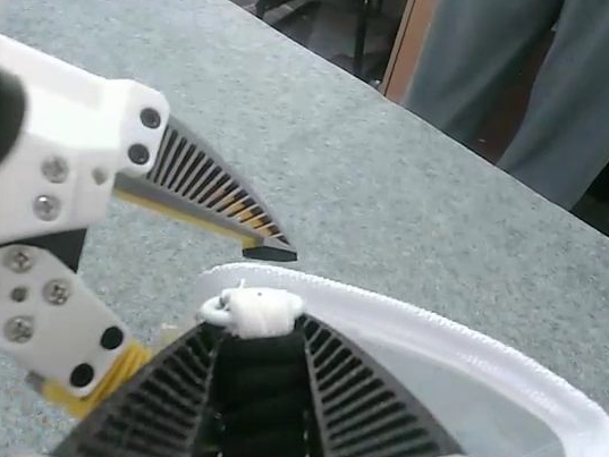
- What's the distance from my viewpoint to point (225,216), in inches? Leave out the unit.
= 6.5
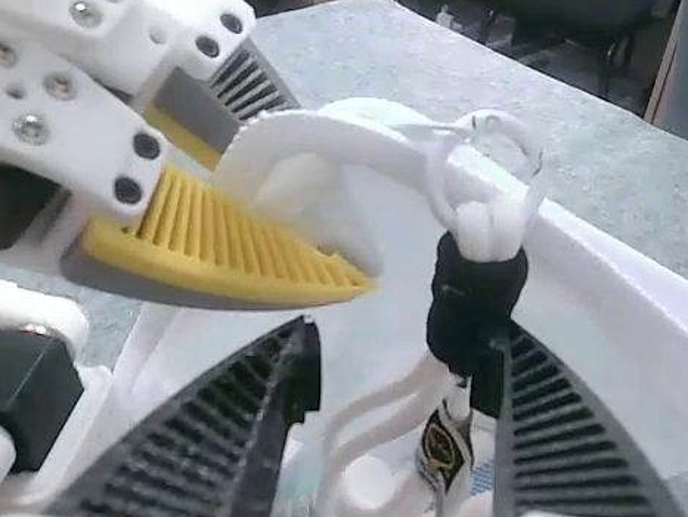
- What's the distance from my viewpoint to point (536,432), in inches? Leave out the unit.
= 3.8
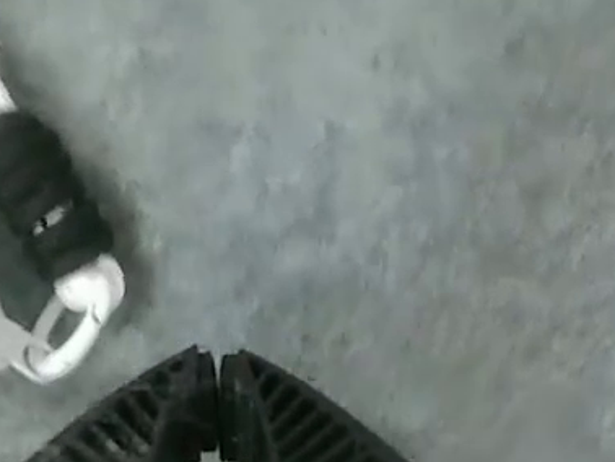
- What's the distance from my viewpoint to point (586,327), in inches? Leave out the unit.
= 6.4
